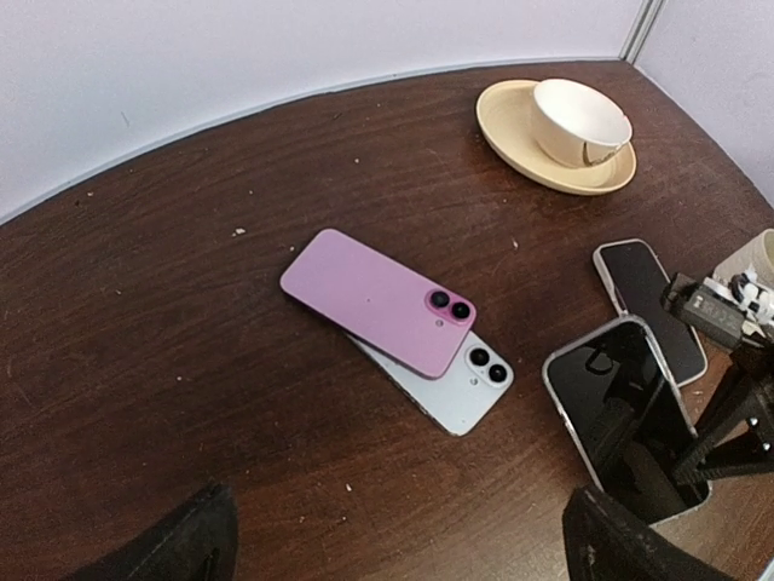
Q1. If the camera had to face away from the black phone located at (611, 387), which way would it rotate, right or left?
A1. left

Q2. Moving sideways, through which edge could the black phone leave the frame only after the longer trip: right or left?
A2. left

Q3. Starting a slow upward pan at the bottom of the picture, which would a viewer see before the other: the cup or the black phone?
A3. the black phone

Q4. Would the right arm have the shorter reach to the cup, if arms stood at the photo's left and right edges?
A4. yes

